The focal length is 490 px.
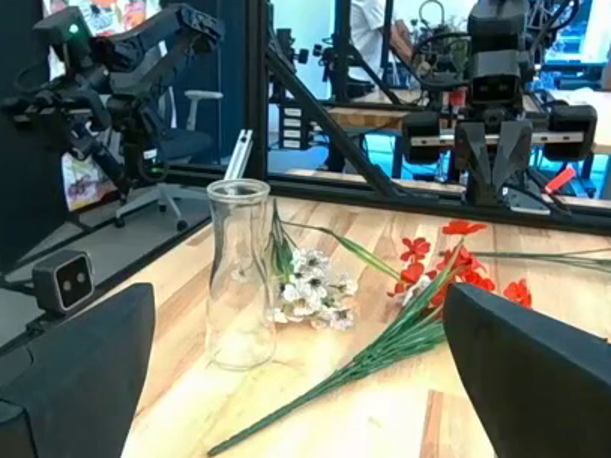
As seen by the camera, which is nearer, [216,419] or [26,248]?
[216,419]

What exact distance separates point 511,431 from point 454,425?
275 mm

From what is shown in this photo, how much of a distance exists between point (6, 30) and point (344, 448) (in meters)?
2.54

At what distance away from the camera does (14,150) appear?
2.25 metres

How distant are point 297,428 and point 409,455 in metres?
0.07

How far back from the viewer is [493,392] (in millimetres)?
94

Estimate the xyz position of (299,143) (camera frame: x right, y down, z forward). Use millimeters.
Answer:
(-28, -341, 1940)

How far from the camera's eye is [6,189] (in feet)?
7.33

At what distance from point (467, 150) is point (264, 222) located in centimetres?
27.1

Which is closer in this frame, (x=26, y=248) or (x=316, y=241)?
(x=316, y=241)

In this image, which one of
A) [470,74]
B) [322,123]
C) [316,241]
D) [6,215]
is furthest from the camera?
[6,215]

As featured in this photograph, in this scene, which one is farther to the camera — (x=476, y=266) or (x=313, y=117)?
(x=313, y=117)

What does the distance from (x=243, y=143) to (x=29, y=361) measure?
723 millimetres

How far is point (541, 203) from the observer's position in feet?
2.35

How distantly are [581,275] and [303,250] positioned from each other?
12.30 inches

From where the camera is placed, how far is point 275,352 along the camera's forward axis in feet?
1.34

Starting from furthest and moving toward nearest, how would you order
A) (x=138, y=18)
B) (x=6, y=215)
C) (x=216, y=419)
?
(x=138, y=18) > (x=6, y=215) > (x=216, y=419)

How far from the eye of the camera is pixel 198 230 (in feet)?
2.15

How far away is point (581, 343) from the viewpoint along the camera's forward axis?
0.08m

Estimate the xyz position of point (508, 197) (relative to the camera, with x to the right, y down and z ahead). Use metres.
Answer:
(0.293, -0.046, 0.733)

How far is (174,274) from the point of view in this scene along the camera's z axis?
53.2 centimetres

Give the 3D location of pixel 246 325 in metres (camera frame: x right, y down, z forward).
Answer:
(-0.046, 0.074, 0.376)

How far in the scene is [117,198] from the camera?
3.07 metres
